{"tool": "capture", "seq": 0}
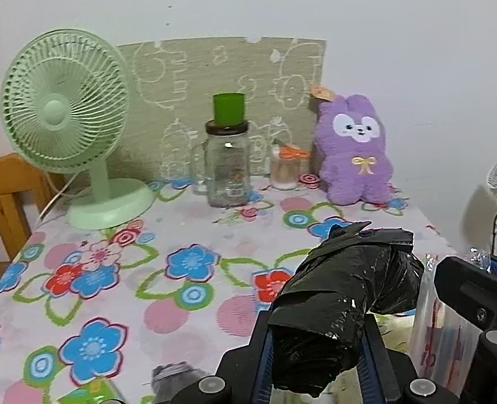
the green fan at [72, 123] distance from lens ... 42.1 centimetres
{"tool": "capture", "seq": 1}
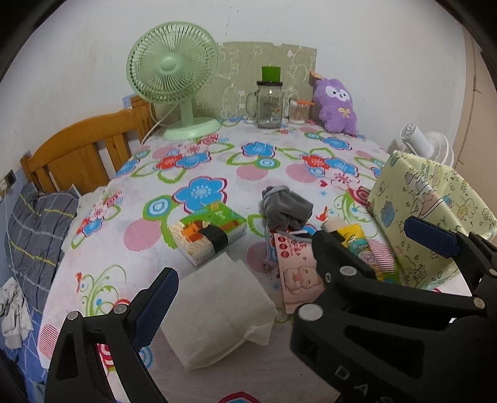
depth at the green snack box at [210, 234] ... 18.8 centimetres
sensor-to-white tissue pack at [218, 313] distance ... 12.7 centimetres
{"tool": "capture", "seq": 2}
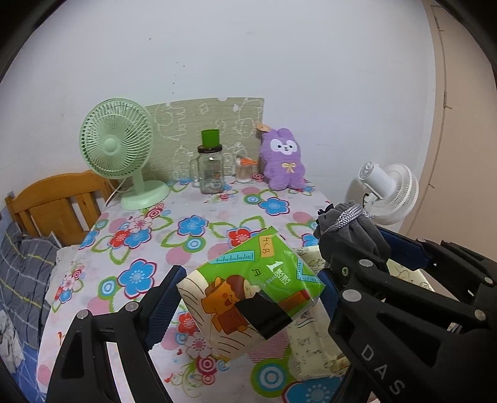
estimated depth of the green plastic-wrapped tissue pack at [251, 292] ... 9.6 centimetres
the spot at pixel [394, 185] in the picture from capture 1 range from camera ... 18.4 centimetres
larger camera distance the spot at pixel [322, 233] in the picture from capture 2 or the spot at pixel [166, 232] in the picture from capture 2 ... the spot at pixel [166, 232] in the picture from capture 2
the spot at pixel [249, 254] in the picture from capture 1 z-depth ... 20.0 centimetres
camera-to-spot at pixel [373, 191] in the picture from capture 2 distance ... 67.8 centimetres
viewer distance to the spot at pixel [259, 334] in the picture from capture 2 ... 8.5 centimetres
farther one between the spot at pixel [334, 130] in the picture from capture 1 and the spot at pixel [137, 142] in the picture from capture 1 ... the spot at pixel [137, 142] in the picture from capture 1
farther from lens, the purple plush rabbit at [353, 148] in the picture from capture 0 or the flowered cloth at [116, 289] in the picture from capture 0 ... the purple plush rabbit
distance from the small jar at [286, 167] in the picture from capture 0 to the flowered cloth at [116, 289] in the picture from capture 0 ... 37.0 centimetres
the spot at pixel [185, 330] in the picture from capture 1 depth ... 12.3 centimetres
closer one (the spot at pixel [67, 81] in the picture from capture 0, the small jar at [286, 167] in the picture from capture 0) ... the spot at pixel [67, 81] in the picture from capture 0
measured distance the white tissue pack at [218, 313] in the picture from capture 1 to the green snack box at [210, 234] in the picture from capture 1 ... 8.3 centimetres
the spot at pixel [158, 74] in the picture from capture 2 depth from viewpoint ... 43.7 centimetres
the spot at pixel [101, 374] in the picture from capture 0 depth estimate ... 28.9 centimetres
